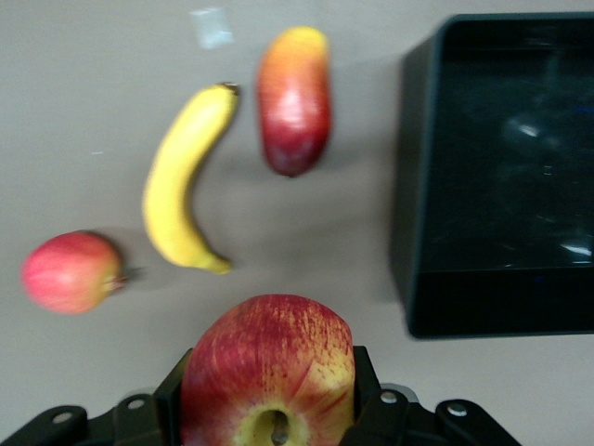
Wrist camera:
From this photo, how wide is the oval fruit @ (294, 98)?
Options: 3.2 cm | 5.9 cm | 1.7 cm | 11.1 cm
5.9 cm

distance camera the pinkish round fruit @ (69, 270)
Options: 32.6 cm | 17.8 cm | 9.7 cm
32.6 cm

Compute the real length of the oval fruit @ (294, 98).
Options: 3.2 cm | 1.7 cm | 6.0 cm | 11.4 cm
11.4 cm

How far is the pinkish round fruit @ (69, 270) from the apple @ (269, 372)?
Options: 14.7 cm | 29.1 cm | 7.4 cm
29.1 cm

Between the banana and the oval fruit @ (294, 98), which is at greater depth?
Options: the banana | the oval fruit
the banana

